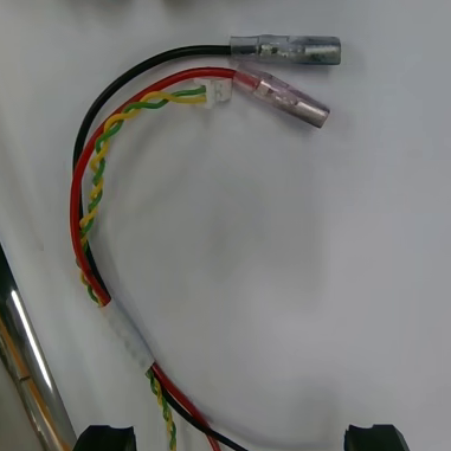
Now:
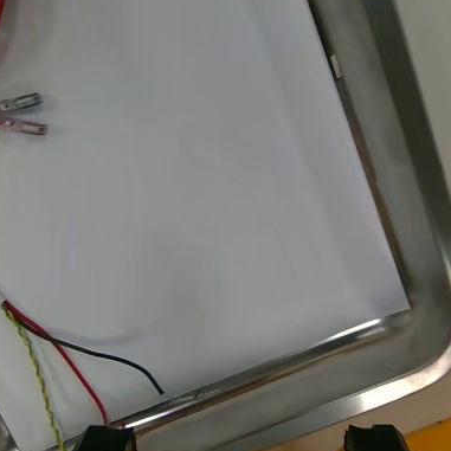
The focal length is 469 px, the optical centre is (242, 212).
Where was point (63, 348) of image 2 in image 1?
[219, 444]
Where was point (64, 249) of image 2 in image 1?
[276, 316]
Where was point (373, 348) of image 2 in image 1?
out of view
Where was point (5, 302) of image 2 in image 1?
[153, 367]
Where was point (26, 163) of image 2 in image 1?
[265, 167]
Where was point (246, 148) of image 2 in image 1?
out of view
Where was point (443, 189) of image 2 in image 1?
out of view
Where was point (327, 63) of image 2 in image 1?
out of view
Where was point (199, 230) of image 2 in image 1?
out of view
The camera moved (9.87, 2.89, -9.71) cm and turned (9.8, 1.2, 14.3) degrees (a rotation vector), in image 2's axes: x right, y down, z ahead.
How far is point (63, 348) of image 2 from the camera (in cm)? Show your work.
Match in image 1: (219, 444)
Lens distortion: small
Without the rotation = (219, 444) rotated by (-9.8, -1.2, -14.3) degrees = (281, 553)
Disparity in x = 281 - 63 = 218 px
Pixels from centre = 281 - 242 = 39 px
Depth = (focal length × move right - pixels from centre × move ahead) / disparity = (469 × 9.87 - 39 × (-9.71)) / 218 = (4629.03 - (-378.69)) / 218 = 5007.72 / 218 = 23.0 cm
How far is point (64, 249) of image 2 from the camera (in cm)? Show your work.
Match in image 1: (276, 316)
Lens distortion: small
Without the rotation = (276, 316) rotated by (-9.8, -1.2, -14.3) degrees = (304, 392)
Disparity in x = 304 - 64 = 240 px
Pixels from centre = 304 - 242 = 62 px
Depth = (focal length × move right - pixels from centre × move ahead) / disparity = (469 × 9.87 - 62 × (-9.71)) / 240 = (4629.03 - (-602.02)) / 240 = 5231.05 / 240 = 21.8 cm
